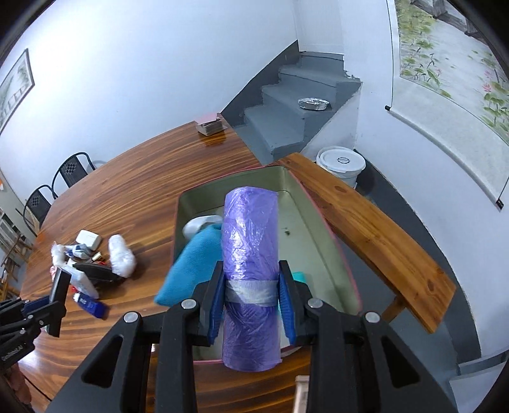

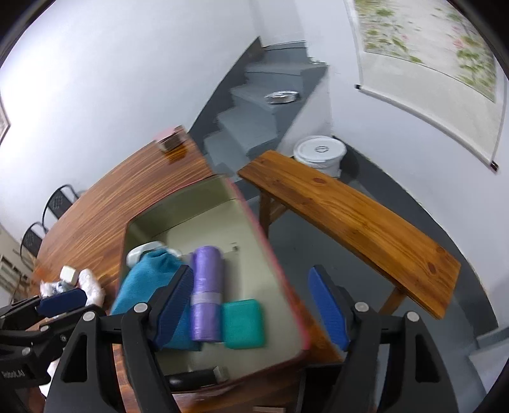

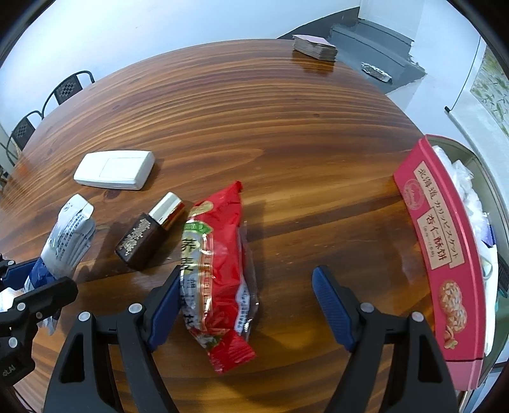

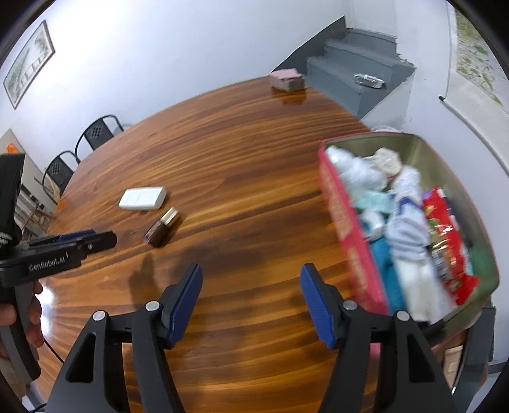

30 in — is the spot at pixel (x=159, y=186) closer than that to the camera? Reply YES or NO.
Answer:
YES
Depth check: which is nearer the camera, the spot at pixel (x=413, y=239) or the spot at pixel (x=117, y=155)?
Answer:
spot at pixel (x=413, y=239)
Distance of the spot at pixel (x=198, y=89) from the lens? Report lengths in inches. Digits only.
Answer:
58.3
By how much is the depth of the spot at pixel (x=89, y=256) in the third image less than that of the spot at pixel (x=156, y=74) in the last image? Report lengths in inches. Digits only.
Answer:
44.7
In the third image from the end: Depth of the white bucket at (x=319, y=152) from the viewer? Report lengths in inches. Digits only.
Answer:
40.4
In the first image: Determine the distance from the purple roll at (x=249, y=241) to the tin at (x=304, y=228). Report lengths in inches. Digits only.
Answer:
7.4
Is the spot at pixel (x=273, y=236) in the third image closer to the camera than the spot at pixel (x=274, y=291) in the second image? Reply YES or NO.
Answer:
YES
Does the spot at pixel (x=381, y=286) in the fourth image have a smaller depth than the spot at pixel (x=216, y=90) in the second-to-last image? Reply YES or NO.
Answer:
YES
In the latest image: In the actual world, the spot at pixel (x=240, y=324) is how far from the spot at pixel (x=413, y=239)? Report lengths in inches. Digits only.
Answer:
6.6
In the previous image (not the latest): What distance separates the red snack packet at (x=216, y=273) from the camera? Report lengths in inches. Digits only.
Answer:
3.8
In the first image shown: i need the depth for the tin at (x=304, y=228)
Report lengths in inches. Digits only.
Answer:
10.8
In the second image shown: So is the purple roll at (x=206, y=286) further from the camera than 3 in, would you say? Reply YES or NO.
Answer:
YES
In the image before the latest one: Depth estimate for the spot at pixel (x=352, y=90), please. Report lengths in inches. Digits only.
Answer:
9.7
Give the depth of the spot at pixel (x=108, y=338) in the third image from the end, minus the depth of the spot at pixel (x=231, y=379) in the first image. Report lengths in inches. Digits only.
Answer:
-4.0
